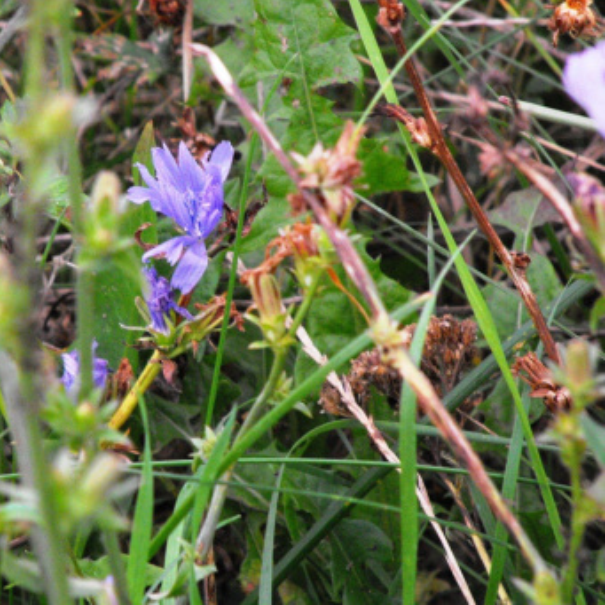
Distance of the flower stem located at 249,424 from the lens?
(a) 31.8 centimeters (b) 19.5 centimeters (c) 7.4 centimeters (d) 12.0 centimeters
a
is the camera less than 20 centimeters away from the blade of grass crossing flower located at 233,279
(a) No (b) Yes
a
How far is the brownish withered bloom located at 433,364 from where the picture was taken?
(a) 100.4 centimeters (b) 41.7 centimeters (c) 64.7 centimeters
b
